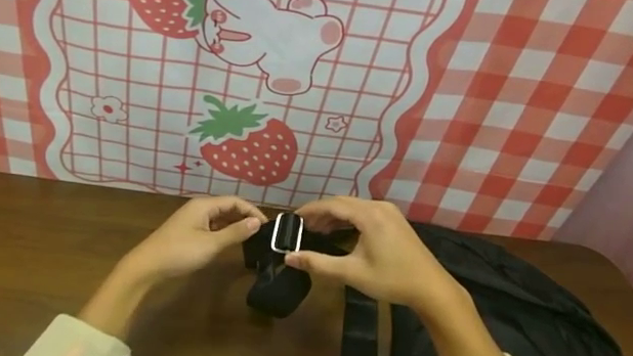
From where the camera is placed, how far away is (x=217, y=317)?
0.578 meters

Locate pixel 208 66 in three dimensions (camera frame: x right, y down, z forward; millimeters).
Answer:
(-127, -146, 565)

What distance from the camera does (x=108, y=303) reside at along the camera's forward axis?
42.9 centimetres

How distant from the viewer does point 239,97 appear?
0.599 meters

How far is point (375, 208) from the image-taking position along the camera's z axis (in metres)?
0.456

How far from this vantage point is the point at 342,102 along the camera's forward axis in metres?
0.606

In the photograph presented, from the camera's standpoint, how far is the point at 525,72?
60.6 centimetres

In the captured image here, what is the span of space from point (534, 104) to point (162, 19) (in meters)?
0.457

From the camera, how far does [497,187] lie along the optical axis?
725mm

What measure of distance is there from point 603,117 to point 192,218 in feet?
1.672

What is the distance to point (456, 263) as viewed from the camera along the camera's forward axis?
2.146ft

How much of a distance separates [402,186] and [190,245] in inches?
13.67

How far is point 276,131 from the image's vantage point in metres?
0.634

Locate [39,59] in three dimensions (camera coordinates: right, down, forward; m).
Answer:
(-0.337, -0.157, 0.552)

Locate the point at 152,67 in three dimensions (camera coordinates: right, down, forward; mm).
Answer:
(-196, -146, 563)

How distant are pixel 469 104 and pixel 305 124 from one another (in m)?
0.203

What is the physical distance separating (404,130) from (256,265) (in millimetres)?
263

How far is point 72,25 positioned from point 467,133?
506mm
